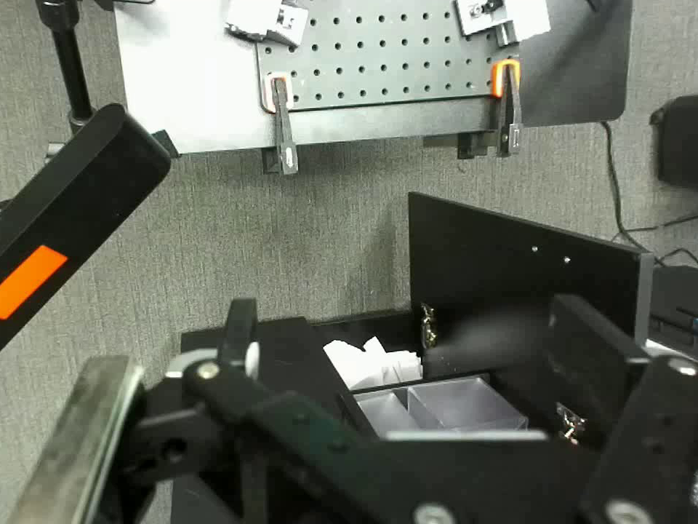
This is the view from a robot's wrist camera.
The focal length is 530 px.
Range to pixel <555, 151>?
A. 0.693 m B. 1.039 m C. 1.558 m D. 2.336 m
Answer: C. 1.558 m
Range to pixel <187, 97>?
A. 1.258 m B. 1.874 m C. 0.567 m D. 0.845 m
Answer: C. 0.567 m
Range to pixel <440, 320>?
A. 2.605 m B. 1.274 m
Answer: B. 1.274 m
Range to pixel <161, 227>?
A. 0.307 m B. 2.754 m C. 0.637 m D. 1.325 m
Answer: D. 1.325 m
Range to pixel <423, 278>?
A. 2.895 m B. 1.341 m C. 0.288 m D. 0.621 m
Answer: B. 1.341 m
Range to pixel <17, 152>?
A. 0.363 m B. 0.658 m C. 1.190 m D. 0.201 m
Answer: C. 1.190 m
